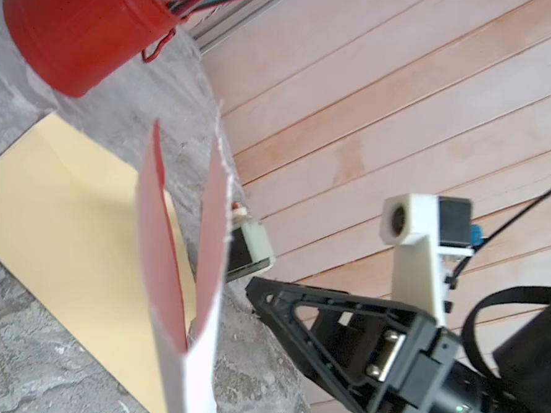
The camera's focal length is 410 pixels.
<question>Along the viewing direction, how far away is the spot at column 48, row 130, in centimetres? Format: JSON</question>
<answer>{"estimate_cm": 30.5}</answer>
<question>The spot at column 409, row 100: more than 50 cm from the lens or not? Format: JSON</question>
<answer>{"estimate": true}</answer>
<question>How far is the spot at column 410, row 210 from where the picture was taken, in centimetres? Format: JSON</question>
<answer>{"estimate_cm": 28.7}</answer>
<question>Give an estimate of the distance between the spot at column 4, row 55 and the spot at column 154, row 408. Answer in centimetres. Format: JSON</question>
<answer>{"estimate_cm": 27.5}</answer>
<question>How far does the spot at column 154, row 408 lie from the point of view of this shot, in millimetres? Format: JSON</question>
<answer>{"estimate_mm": 302}</answer>
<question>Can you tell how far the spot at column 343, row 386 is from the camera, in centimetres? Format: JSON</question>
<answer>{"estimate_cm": 24.2}</answer>
